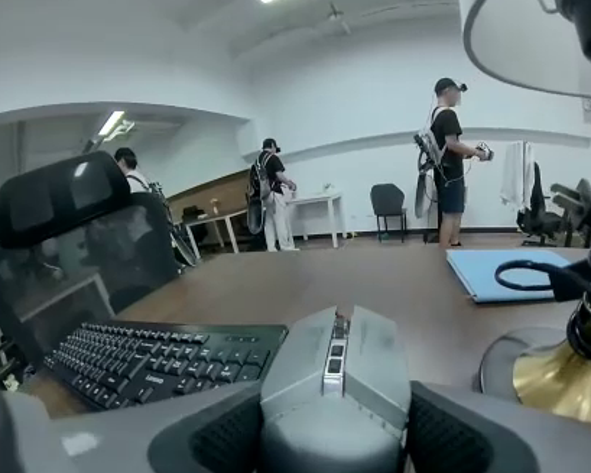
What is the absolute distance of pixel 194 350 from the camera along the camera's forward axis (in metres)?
0.207

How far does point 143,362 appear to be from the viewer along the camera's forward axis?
20.4 centimetres

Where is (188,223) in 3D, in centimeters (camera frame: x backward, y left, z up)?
(-436.7, 215.6, 30.0)

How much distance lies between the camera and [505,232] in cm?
242.0

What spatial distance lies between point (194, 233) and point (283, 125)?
2.858m

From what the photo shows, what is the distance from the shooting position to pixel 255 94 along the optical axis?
365.4 cm

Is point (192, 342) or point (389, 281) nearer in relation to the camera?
point (192, 342)

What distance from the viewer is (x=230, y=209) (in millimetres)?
4720

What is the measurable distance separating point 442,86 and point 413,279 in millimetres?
2230

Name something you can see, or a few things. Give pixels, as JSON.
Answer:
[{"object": "mouse", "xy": [334, 402]}]

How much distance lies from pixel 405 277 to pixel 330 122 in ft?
11.460

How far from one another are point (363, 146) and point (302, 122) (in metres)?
1.056

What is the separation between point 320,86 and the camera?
10.281 ft

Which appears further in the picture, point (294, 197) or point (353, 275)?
point (294, 197)

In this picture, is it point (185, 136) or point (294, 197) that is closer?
point (294, 197)

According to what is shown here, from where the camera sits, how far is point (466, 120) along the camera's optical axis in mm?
2320

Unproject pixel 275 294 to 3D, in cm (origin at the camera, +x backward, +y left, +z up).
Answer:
(-35.4, 3.5, -9.4)

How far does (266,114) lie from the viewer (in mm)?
3689
